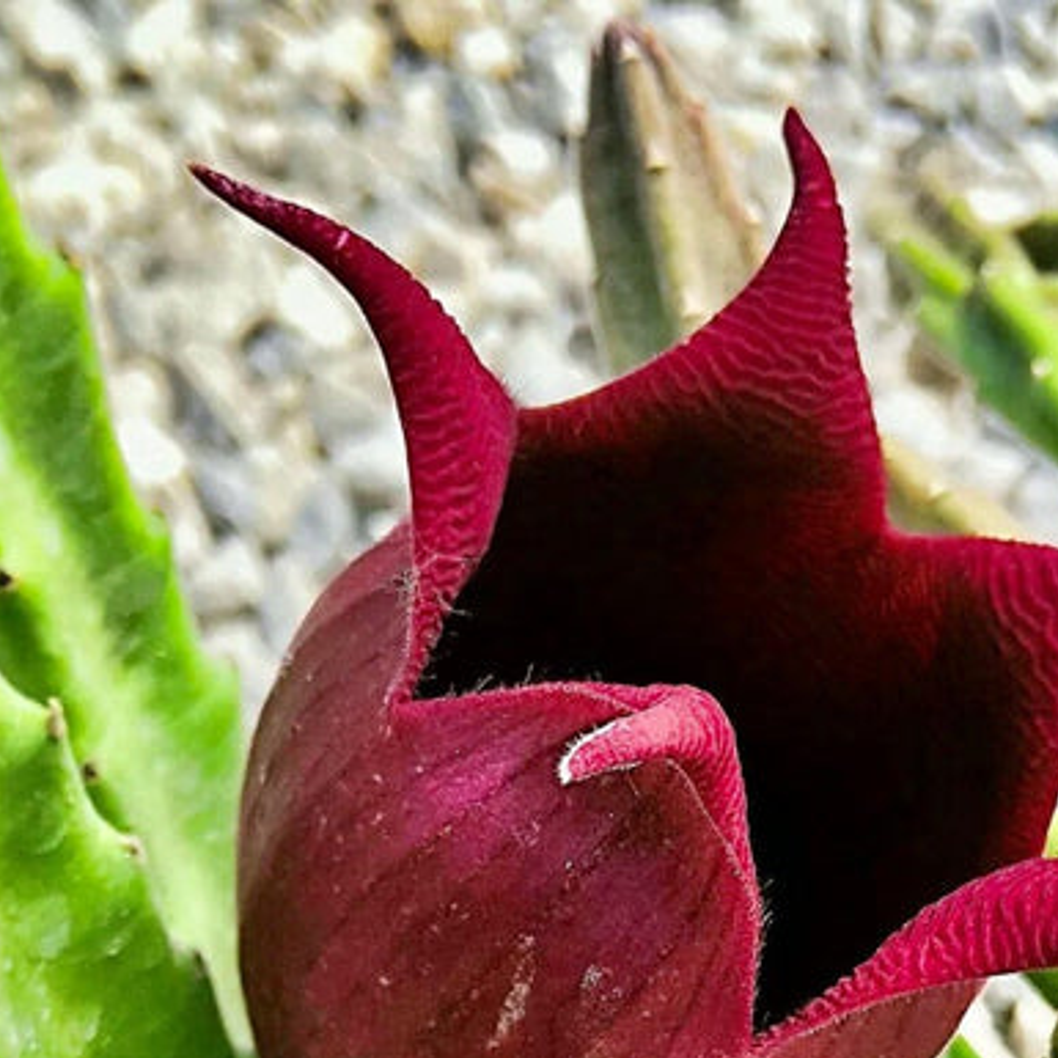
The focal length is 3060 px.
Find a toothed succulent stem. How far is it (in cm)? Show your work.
Location: (655, 201)
Endpoints: (636, 26), (674, 342)
Span in pixels = sqrt((674 - 636)^2 + (342 - 26)^2) = 318 px
Real span: about 3.5 cm
Distance = focal length * real span / span in pixels = 3060 * 3.5 / 318 = 33.7 cm
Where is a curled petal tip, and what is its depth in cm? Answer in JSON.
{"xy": [677, 743], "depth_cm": 18.4}
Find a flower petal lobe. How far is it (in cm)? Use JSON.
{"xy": [1048, 943], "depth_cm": 19.2}
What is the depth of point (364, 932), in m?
0.210
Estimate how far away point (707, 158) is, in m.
0.340
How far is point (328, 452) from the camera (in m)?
0.474
